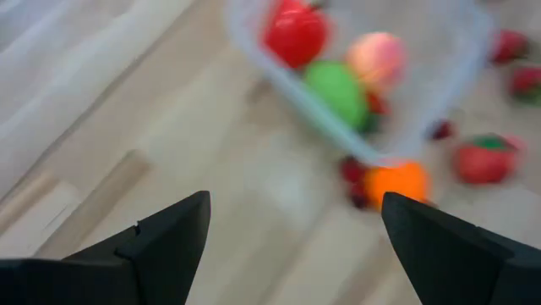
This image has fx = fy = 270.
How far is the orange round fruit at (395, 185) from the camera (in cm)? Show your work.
Actual size ≈ 5.4 cm
Endpoints: (366, 191), (428, 179)
Size in the image = sqrt((428 - 366)^2 + (191 - 179)^2) = 63 px
Distance from the camera = focal length * actual size / size in the image = 270 * 5.4 / 63 = 23.1 cm
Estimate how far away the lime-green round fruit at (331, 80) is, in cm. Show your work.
Actual size ≈ 6.2 cm
Endpoints: (314, 62), (365, 116)
Size in the image = sqrt((365 - 314)^2 + (116 - 62)^2) = 74 px
Distance from the camera = focal length * actual size / size in the image = 270 * 6.2 / 74 = 22.6 cm
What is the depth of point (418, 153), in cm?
27.6
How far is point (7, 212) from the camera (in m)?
0.210
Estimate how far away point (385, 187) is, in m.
0.237
